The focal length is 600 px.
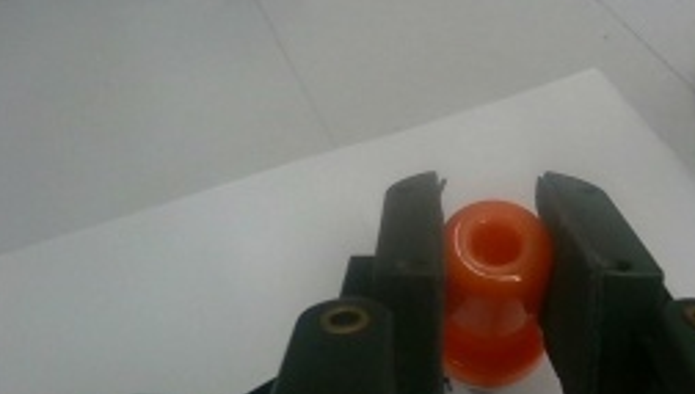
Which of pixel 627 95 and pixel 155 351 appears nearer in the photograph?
pixel 155 351

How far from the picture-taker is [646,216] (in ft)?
0.414

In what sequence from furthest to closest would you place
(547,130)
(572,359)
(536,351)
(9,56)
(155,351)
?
(9,56) → (547,130) → (155,351) → (536,351) → (572,359)

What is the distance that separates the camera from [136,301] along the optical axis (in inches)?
5.10

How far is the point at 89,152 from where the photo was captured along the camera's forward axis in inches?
6.07

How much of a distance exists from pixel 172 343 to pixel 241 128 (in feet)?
0.183

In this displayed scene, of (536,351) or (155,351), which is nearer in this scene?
(536,351)

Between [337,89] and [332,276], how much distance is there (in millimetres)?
55

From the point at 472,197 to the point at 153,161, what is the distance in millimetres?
76

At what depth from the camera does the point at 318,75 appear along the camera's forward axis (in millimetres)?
162

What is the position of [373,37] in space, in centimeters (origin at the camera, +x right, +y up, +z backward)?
(0.8, 4.5, -16.9)

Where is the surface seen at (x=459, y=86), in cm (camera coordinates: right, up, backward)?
(3.0, 2.9, -15.5)

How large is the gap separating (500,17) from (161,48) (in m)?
0.096

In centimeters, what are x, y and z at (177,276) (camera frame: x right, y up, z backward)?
(-3.5, -1.7, -13.2)

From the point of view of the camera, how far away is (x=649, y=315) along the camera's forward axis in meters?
0.065

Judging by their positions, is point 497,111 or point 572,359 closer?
point 572,359

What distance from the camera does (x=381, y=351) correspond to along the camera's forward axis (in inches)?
2.43

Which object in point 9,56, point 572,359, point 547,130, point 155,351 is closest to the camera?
point 572,359

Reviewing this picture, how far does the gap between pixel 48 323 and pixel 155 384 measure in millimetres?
27

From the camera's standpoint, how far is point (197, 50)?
172 millimetres

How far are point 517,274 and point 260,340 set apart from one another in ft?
0.204

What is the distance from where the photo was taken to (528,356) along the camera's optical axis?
94 mm

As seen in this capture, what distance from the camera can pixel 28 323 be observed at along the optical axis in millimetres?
129
